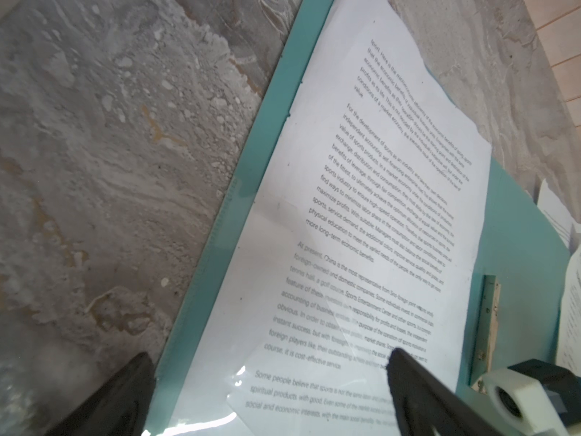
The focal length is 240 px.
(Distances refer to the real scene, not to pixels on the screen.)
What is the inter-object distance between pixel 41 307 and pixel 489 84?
1.232 ft

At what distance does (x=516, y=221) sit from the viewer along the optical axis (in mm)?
294

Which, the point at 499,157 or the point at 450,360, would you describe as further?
the point at 499,157

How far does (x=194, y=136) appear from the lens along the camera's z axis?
0.11 m

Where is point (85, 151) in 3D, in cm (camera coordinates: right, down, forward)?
(-7.5, -2.3, 8.4)

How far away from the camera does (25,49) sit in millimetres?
76

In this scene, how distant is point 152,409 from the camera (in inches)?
3.64

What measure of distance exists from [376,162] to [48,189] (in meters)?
0.17

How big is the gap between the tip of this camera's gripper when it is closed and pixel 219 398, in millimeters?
37

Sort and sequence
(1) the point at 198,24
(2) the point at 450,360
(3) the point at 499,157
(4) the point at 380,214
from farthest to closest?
(3) the point at 499,157
(2) the point at 450,360
(4) the point at 380,214
(1) the point at 198,24

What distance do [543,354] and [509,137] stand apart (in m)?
0.26

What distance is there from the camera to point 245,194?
11.7 centimetres

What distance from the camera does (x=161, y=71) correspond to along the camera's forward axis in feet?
0.32

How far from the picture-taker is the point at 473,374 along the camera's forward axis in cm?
23.0

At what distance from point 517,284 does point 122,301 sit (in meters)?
0.37

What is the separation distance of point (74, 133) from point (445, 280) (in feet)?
0.83

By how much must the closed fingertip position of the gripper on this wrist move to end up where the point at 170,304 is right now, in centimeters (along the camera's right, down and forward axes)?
(-4.2, -1.9, 0.5)

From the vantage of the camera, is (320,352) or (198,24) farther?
(320,352)

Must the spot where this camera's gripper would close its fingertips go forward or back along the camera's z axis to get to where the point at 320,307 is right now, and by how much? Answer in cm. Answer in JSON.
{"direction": "forward", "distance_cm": 4.7}

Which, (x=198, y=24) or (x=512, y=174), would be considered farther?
(x=512, y=174)

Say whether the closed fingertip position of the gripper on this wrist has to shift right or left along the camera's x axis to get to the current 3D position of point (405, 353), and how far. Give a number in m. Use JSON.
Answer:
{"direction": "right", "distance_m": 0.050}

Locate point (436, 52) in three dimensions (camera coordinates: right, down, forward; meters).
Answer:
(0.119, -0.127, 0.214)

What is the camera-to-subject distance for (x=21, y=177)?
0.07 meters

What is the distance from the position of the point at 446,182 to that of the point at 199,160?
20.0 centimetres

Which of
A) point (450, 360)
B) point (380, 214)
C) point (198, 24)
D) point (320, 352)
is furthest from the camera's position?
point (450, 360)

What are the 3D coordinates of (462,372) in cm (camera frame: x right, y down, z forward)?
(14.9, 12.6, 22.4)

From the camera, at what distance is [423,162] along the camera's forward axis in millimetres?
197
